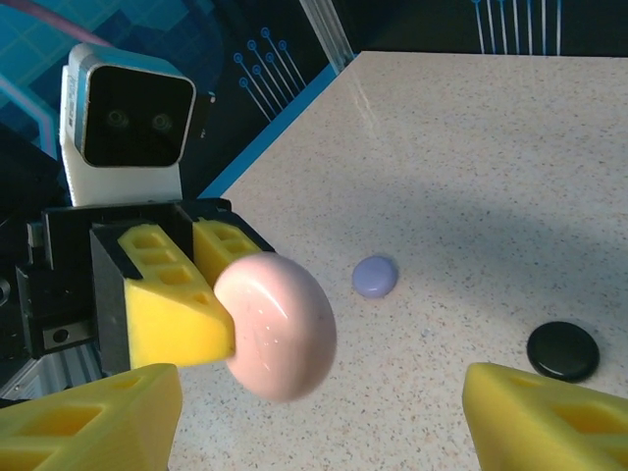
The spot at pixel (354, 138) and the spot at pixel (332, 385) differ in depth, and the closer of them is the spot at pixel (332, 385).
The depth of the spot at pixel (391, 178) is 52.1 cm.
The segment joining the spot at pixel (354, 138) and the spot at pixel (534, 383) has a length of 56.8 cm.
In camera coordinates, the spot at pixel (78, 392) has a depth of 7.5 cm.
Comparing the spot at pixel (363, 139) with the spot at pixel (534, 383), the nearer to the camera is the spot at pixel (534, 383).
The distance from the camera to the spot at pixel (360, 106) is 66.0 cm.
